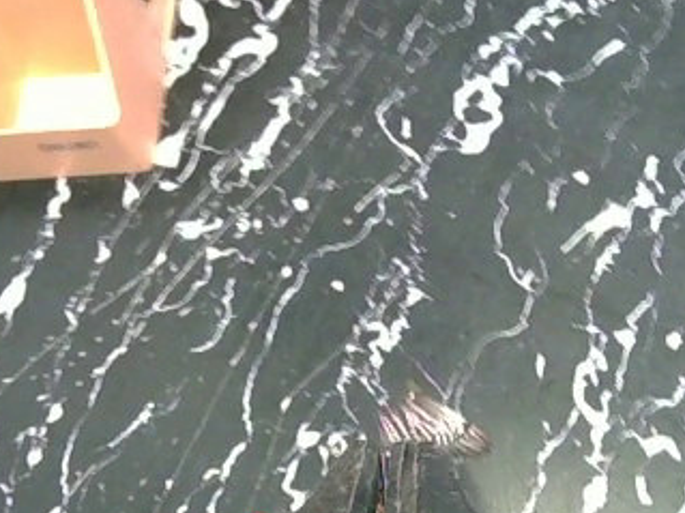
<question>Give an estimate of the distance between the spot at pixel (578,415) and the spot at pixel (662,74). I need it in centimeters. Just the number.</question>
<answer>17.7</answer>
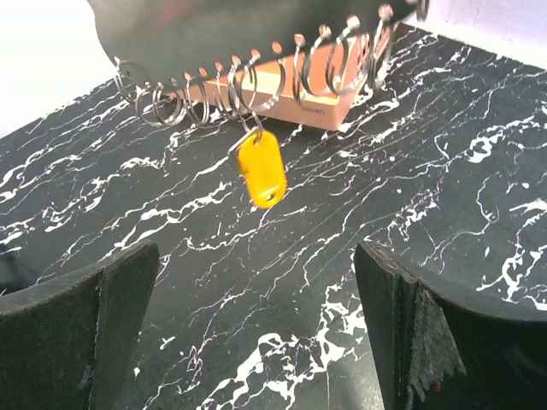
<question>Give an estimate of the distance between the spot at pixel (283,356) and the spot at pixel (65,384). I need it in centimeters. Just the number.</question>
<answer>23.3</answer>
